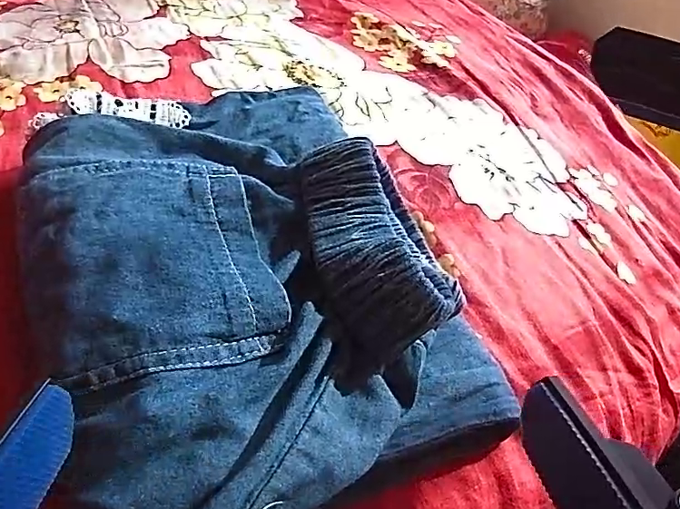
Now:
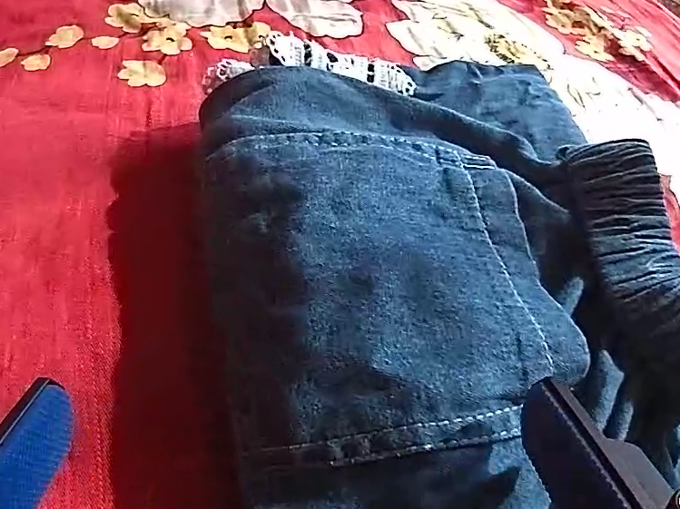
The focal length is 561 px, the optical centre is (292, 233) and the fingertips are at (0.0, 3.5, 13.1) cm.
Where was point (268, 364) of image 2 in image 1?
[51, 326]
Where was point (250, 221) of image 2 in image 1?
[43, 232]
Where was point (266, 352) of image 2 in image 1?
[50, 319]
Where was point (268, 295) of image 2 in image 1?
[52, 280]
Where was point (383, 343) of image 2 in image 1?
[122, 302]
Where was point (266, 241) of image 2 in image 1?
[52, 244]
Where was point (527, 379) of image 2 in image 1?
[232, 323]
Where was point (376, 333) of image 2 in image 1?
[117, 296]
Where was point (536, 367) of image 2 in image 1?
[238, 313]
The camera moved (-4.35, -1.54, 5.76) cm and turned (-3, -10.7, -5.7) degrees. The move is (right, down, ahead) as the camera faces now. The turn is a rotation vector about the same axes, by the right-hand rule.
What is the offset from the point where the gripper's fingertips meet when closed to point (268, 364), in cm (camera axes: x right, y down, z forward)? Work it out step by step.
In image 1: (51, 326)
Lens distortion: too large to triangulate
Estimated depth ≈ 12.9 cm
Right of the camera = (x − centre x) × depth ÷ focal length = (268 − 292) × 12.9 ÷ 561 = -0.6 cm
Down from the camera = (y − centre y) × depth ÷ focal length = (364 − 233) × 12.9 ÷ 561 = 3.0 cm
Offset = (right, down, depth) − fingertips = (-0.6, 3.0, 12.9) − (0.0, 3.5, 13.1) = (-0.6, -0.5, -0.2) cm
If I closed now, would that point be between the fingertips? yes
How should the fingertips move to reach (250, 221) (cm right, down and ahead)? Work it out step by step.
In image 1: (43, 232)
Lens distortion: too large to triangulate
Estimated depth ≈ 15.5 cm
Right of the camera = (x − centre x) × depth ÷ focal length = (250 − 292) × 15.5 ÷ 561 = -1.2 cm
Down from the camera = (y − centre y) × depth ÷ focal length = (221 − 233) × 15.5 ÷ 561 = -0.3 cm
Offset = (right, down, depth) − fingertips = (-1.2, -0.3, 15.5) − (0.0, 3.5, 13.1) = (-1.2, -3.8, 2.4) cm
If I closed now, would that point be between the fingertips? no
